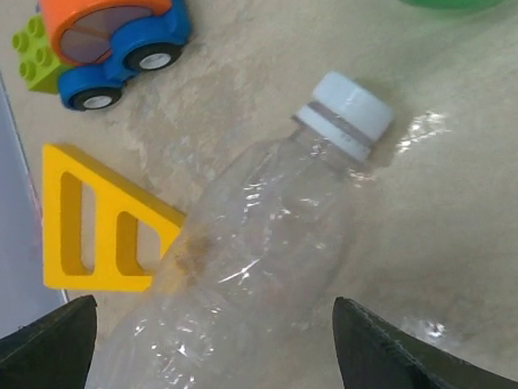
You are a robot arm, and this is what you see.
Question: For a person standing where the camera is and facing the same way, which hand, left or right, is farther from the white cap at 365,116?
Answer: Left.

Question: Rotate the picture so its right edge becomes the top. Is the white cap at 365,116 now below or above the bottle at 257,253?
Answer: Above.

